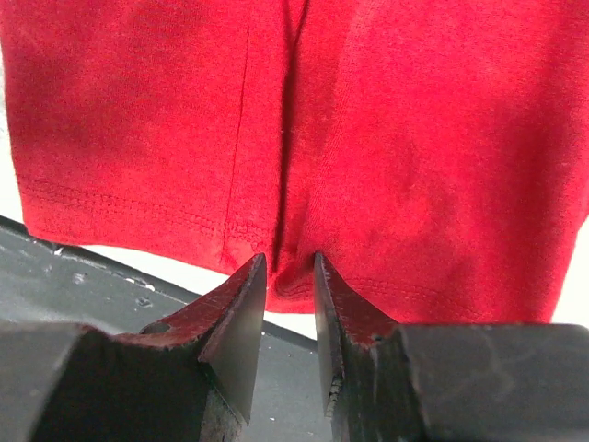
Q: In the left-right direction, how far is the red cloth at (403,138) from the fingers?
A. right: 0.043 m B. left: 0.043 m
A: A
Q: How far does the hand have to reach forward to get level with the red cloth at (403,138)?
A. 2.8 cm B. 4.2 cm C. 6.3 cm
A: A
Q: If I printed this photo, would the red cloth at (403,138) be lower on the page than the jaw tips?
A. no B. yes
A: A
